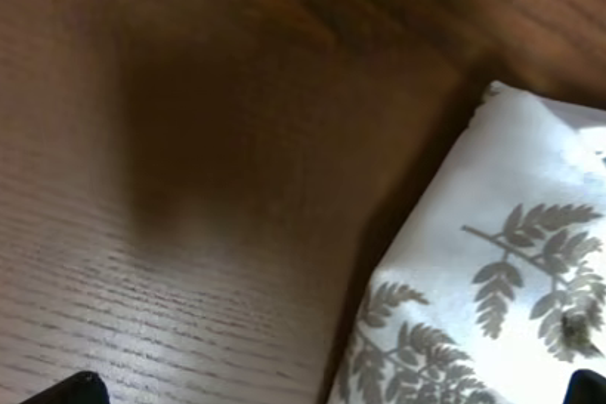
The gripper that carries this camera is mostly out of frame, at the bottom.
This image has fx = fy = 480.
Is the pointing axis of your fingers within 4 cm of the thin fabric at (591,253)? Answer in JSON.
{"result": false}
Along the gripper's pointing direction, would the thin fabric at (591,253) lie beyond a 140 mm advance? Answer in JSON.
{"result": false}
